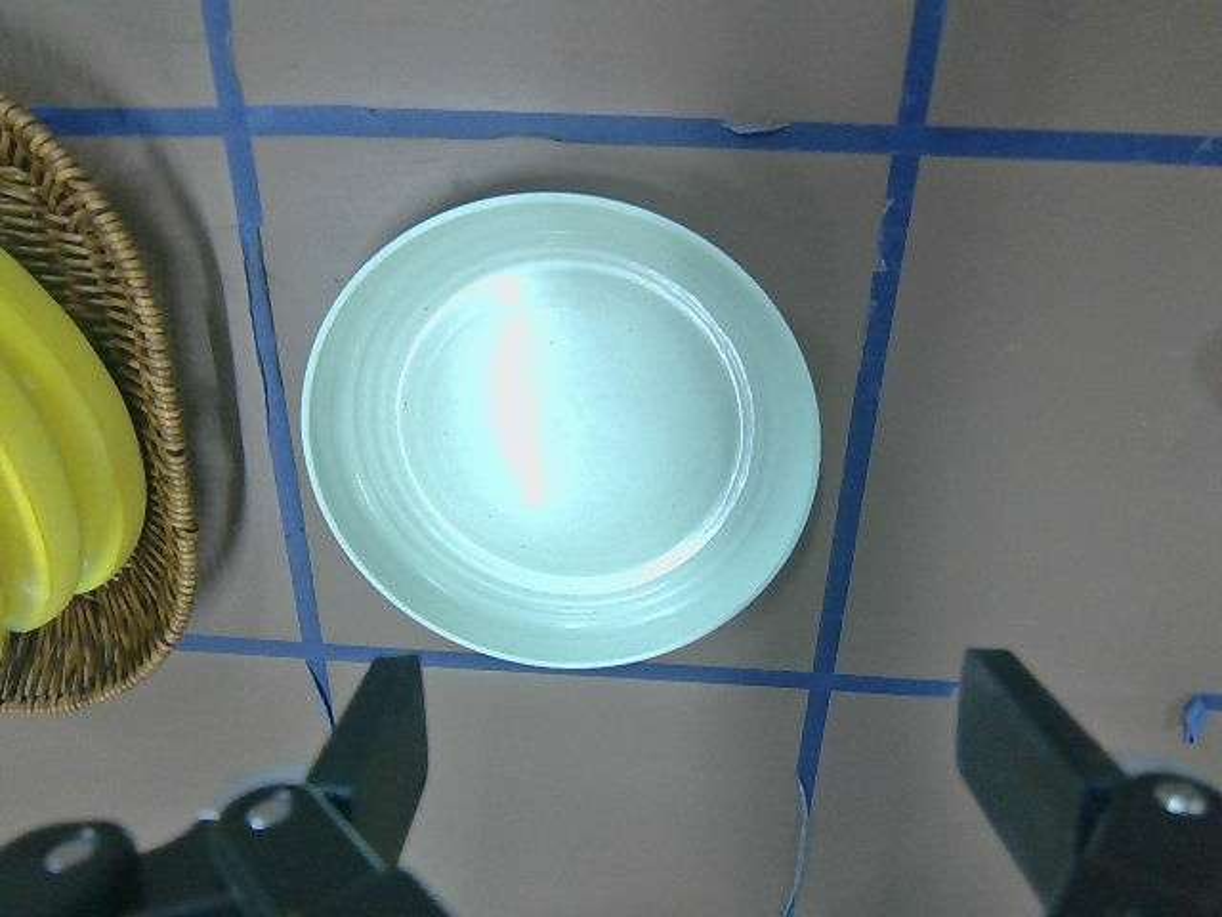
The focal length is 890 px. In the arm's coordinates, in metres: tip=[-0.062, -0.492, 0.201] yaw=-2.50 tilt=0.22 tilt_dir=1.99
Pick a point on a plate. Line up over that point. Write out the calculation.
Plate: pixel (562, 415)
Where the gripper would land: (691, 346)
Error right in the image ≈ -0.052 m
Error up in the image ≈ -0.029 m
Image right, in the arm's axes = (cos(yaw), sin(yaw)) = (cos(-2.50), sin(-2.50)) = (-0.801, -0.598)
Image up, in the arm's axes = (-sin(yaw), cos(yaw)) = (0.598, -0.801)
Move = error right × image right + error up × image up = -0.052 × (-0.801, -0.598) + (-0.029) × (0.598, -0.801) = (0.024, 0.054) m
Target = tip + move = (-0.062, -0.492) + (0.024, 0.054) = (-0.038, -0.438) m
Distance to move = √(0.024² + 0.054²) = 0.059 m
Lined up to begin with (within 0.02 m)? 0.059 ≥ 0.02, so no
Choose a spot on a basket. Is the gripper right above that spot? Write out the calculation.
Basket: pixel (117, 631)
Where the gripper would land: (691, 346)
Error right in the image ≈ -0.253 m
Error up in the image ≈ -0.127 m
Image right, in the arm's axes = (cos(yaw), sin(yaw)) = (cos(-2.50), sin(-2.50)) = (-0.801, -0.598)
Image up, in the arm's axes = (-sin(yaw), cos(yaw)) = (0.598, -0.801)
Move = error right × image right + error up × image up = -0.253 × (-0.801, -0.598) + (-0.127) × (0.598, -0.801) = (0.127, 0.253) m
Target = tip + move = (-0.062, -0.492) + (0.127, 0.253) = (0.065, -0.239) m
Distance to move = √(0.127² + 0.253²) = 0.283 m
Lined up (within 0.02 m)? 0.283 ≥ 0.02, so no
